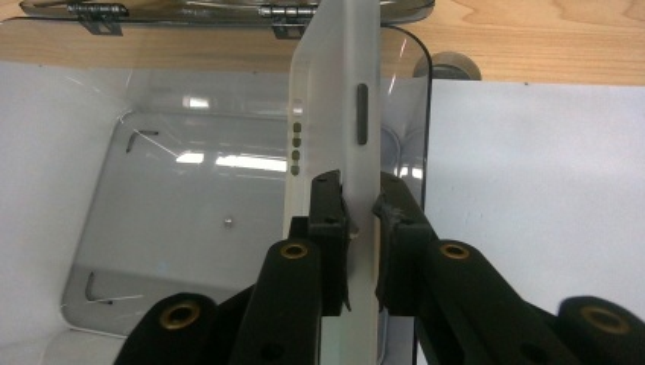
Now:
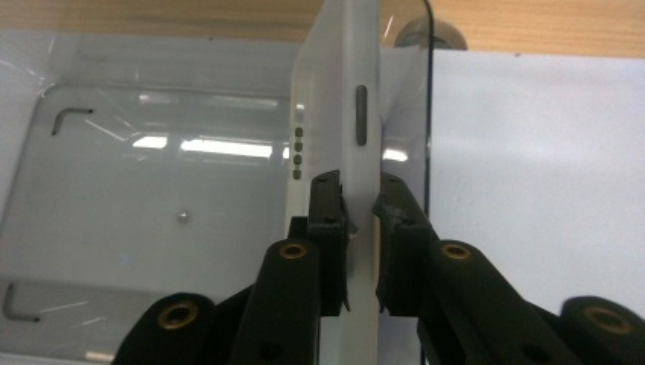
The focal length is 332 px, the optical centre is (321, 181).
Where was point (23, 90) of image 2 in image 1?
[105, 116]
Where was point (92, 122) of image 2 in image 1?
[156, 142]
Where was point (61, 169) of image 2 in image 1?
[132, 180]
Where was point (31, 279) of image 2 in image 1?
[106, 269]
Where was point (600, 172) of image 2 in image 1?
[604, 191]
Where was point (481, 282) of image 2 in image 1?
on the gripper
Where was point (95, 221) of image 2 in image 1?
[156, 223]
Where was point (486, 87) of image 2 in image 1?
[495, 112]
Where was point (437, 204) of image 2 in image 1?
[448, 217]
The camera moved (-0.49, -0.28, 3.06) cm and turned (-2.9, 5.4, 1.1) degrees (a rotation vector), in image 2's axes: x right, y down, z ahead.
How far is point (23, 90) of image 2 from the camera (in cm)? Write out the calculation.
Match in image 1: (105, 116)
Lens distortion: small
With the camera's turn undone = (105, 116) rotated by (2.9, -5.4, -1.1) degrees = (53, 98)
Parallax in x = 53 − 23 = 30 px
Pixels from centre = 53 − 321 = -268 px
Depth = (focal length × move right − pixels from centre × move ahead) ÷ parallax = (332 × (-0.49) − (-268) × 3.06) ÷ 30 = (-162.68 − (-820.08)) ÷ 30 = 657.4 ÷ 30 = 21.9 cm
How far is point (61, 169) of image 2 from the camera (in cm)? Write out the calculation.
Match in image 1: (132, 180)
Lens distortion: small
With the camera's turn undone = (132, 180) rotated by (2.9, -5.4, -1.1) degrees = (88, 167)
Parallax in x = 88 − 61 = 27 px
Pixels from centre = 88 − 321 = -233 px
Depth = (focal length × move right − pixels from centre × move ahead) ÷ parallax = (332 × (-0.49) − (-233) × 3.06) ÷ 27 = (-162.68 − (-712.98)) ÷ 27 = 550.3 ÷ 27 = 20.4 cm
